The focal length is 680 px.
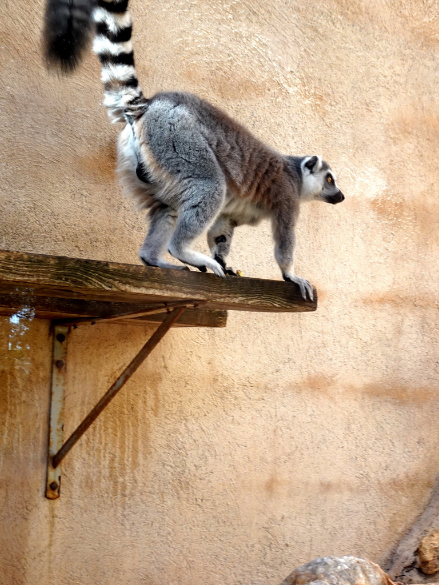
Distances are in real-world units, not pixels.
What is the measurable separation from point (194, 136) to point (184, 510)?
192 centimetres

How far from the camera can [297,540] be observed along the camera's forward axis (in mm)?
3852

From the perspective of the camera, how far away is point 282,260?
3266mm

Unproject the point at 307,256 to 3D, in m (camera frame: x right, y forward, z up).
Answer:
(0.54, 4.23, 0.22)

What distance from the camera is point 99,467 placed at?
3398 millimetres

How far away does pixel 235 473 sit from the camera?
377cm

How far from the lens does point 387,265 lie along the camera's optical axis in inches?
177

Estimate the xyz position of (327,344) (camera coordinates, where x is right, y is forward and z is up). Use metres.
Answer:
(0.66, 4.19, -0.32)

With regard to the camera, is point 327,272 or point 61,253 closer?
point 61,253

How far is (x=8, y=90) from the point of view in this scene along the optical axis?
3.51 metres

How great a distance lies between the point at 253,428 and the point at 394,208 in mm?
1808

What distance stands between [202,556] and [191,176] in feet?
6.54

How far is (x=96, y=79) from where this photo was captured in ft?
12.4

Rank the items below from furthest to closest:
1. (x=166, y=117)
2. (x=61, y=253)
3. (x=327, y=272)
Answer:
1. (x=327, y=272)
2. (x=61, y=253)
3. (x=166, y=117)

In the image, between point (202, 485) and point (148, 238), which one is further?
point (202, 485)

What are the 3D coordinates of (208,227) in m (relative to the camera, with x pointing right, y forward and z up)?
(-0.05, 2.99, 0.28)

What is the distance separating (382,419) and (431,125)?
2077 mm

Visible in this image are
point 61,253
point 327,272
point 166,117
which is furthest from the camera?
point 327,272

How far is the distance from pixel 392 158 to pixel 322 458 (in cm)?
206

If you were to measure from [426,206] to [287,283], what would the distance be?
7.02 ft

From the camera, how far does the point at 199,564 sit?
3.56m

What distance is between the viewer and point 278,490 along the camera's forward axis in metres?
3.87

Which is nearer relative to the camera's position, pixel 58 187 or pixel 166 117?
pixel 166 117
